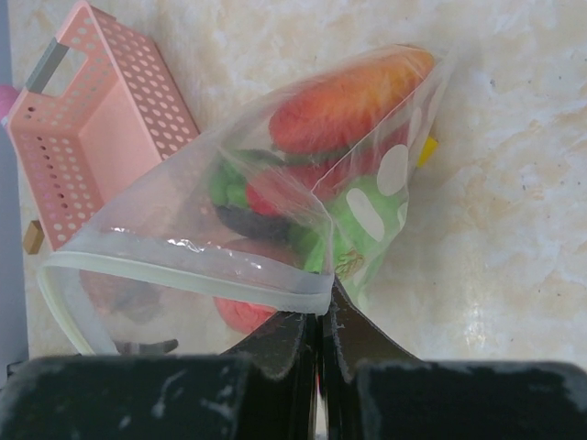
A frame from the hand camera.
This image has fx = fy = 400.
From where the picture was taken, pixel (546, 274) is about 27.0 centimeters away.
The distance between the lens and pixel (507, 330) is 28.5 centimeters.
Seen from the camera, pixel (132, 271) lies at a depth of 11.0 centimeters.
The picture puts pixel (150, 76) at a depth of 44.3 centimeters.
The z-distance from the camera to pixel (57, 341) is 63.9 centimeters.
From where the picture was taken, pixel (86, 206) is about 53.6 centimeters away.
